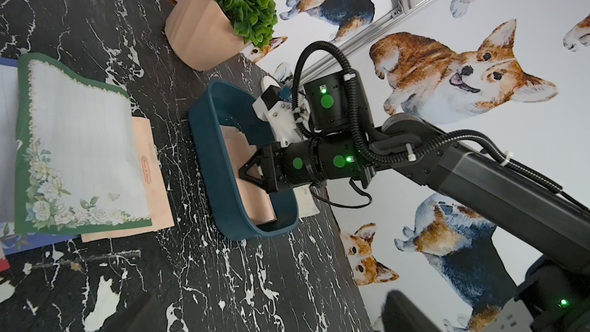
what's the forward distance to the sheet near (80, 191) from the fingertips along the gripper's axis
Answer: I'd say 15.3 centimetres.
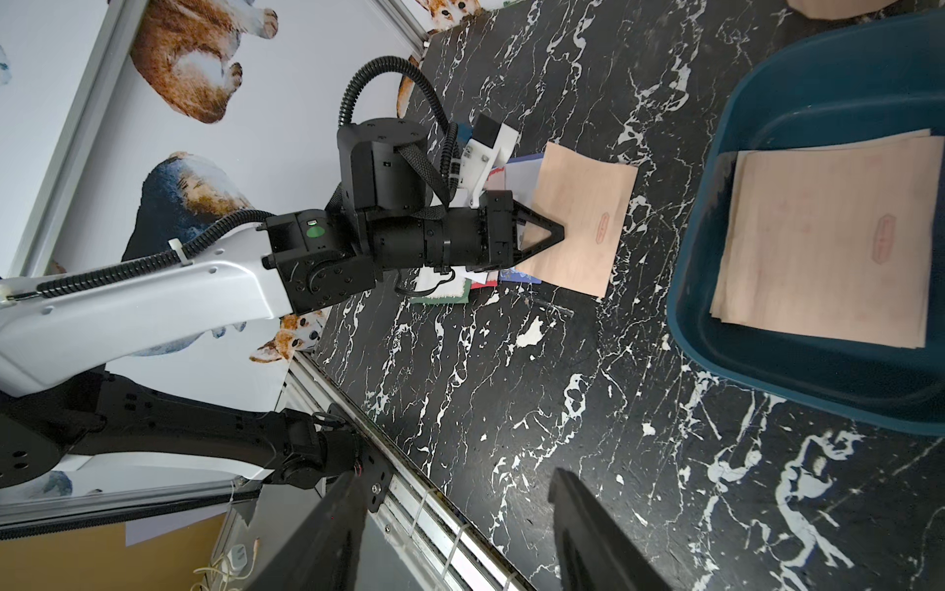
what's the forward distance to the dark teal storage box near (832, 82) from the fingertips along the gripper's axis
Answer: I'd say 23.7 centimetres.
